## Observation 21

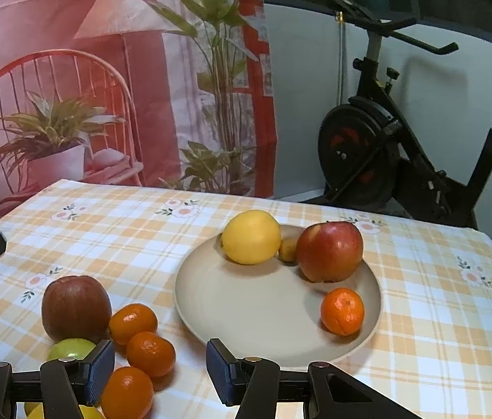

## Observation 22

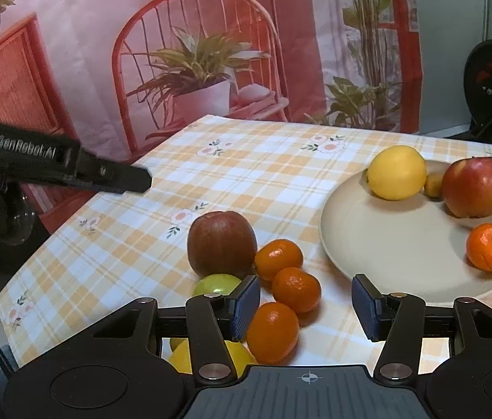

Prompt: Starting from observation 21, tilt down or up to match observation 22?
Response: down

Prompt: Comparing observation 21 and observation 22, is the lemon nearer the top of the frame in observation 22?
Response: yes

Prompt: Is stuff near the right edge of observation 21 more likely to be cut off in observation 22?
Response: yes

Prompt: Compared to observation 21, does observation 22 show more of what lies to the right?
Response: no

